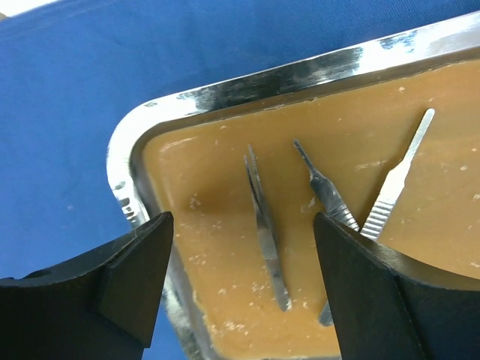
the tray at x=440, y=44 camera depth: 4.3 inches
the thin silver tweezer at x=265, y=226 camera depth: 6.1 inches
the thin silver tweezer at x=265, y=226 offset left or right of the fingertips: 0.5 inches to the right
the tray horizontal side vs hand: right
